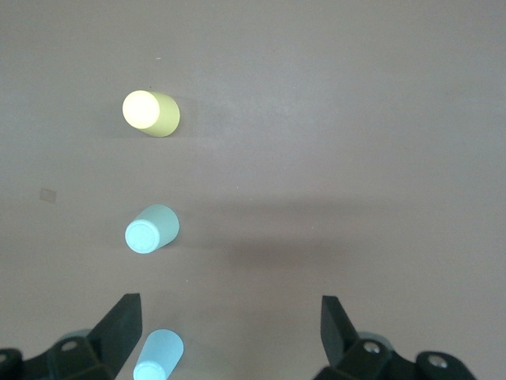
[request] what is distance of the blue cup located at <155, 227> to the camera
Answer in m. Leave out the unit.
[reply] 0.48
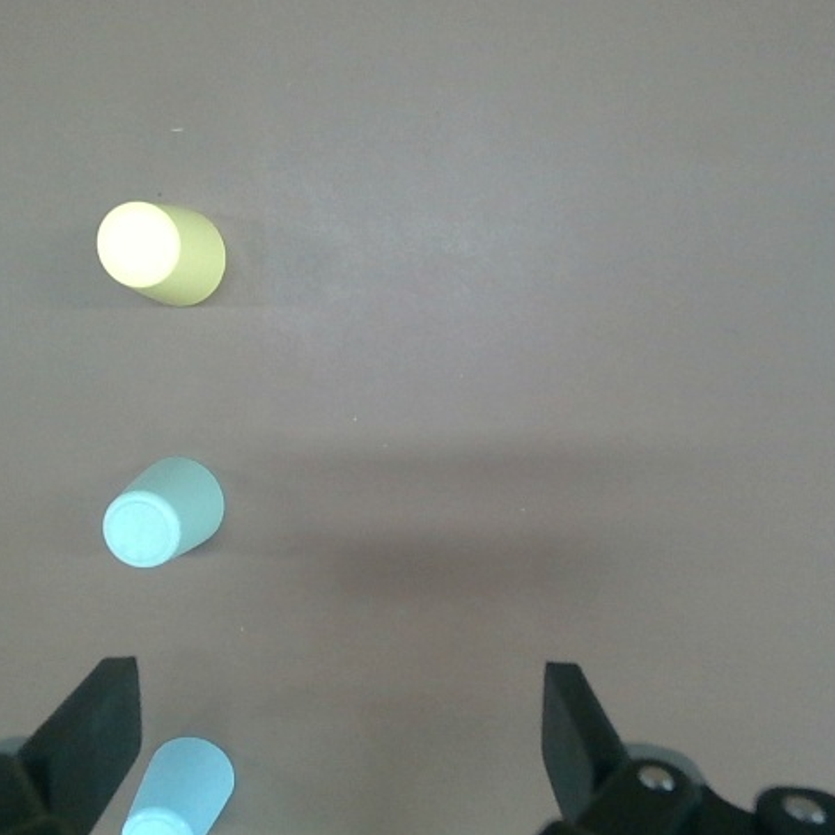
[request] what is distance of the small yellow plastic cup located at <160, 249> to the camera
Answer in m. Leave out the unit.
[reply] 0.44
